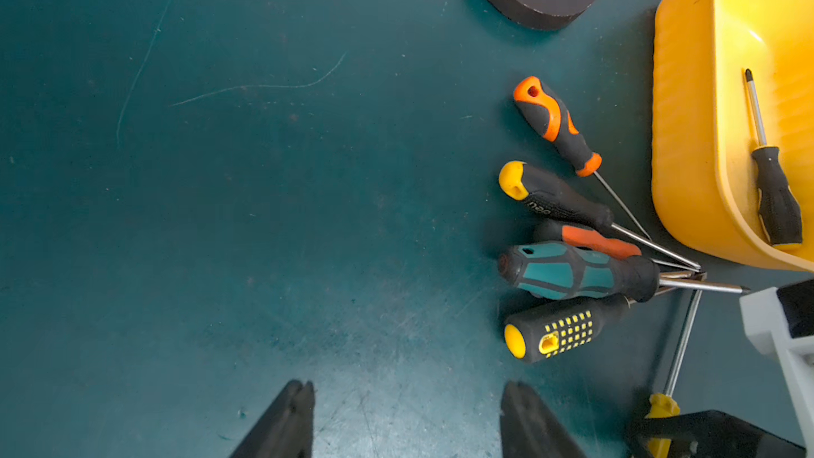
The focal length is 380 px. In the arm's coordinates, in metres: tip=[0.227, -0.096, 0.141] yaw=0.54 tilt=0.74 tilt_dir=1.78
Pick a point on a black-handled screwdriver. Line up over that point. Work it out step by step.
Black-handled screwdriver: at (778, 206)
Where the gripper would land: (345, 339)
Offset right in the image ≈ 0.345 m
Offset up in the image ≈ 0.087 m
Image right, in the arm's axes = (cos(yaw), sin(yaw)) = (cos(0.54), sin(0.54)) = (0.858, 0.514)
Image up, in the arm's axes = (-sin(yaw), cos(yaw)) = (-0.514, 0.858)
Move = offset right · image right + offset up · image up = 0.345 · (0.858, 0.514) + 0.087 · (-0.514, 0.858) = (0.251, 0.252) m
Goal = tip + move = (0.227, -0.096) + (0.251, 0.252) = (0.478, 0.156) m
Length of the move = √(0.251² + 0.252²) = 0.356 m
Lined up before moving (within 0.02 m)? 0.356 ≥ 0.02, so no
